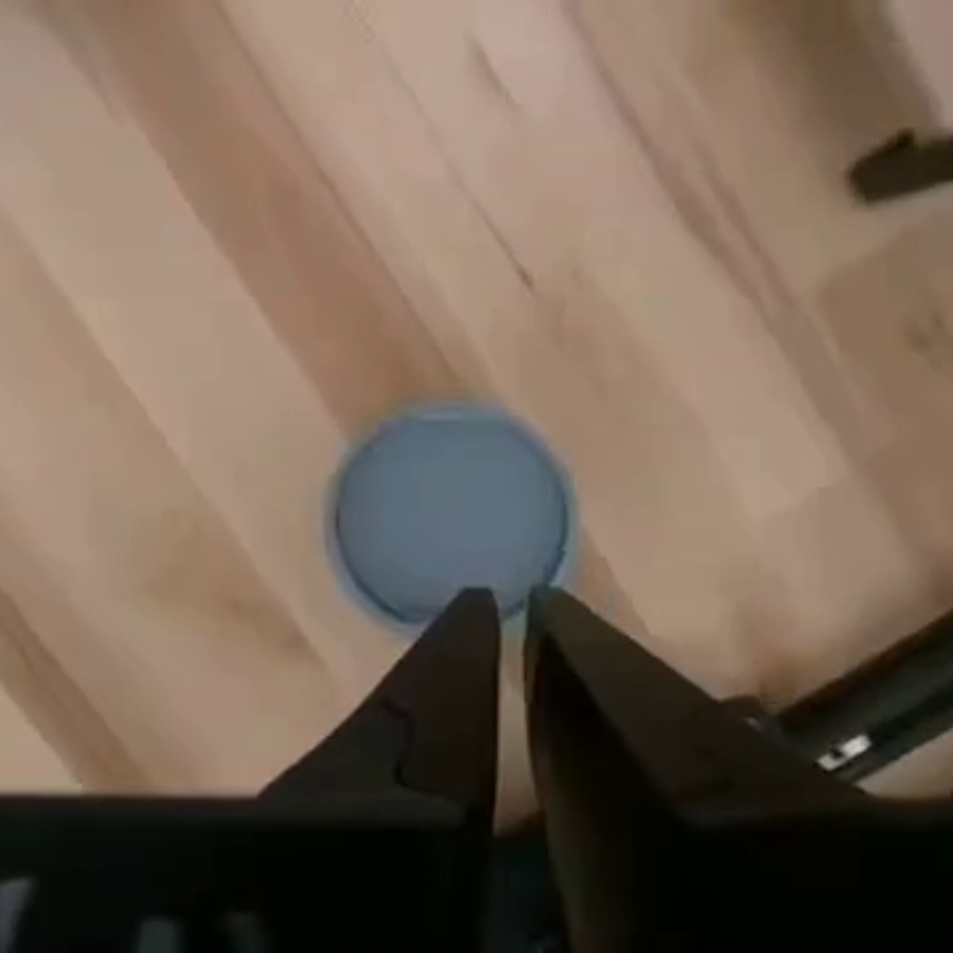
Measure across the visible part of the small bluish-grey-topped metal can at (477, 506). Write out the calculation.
Physical size ≈ 7.3 cm
Endpoints: (328, 529), (567, 493)
Size in the image = sqrt((567 - 328)^2 + (529 - 493)^2) = 242 px
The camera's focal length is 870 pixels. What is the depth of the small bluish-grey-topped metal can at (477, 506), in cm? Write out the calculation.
Depth = focal length * physical size / size in the image = 870 * 7.3 / 242 = 26.2 cm
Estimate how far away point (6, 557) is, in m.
0.27
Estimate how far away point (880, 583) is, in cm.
28.0
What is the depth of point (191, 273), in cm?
24.7
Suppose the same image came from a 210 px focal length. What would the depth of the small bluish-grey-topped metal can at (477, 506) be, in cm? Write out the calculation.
Depth = focal length * physical size / size in the image = 210 * 7.3 / 242 = 6.3 cm
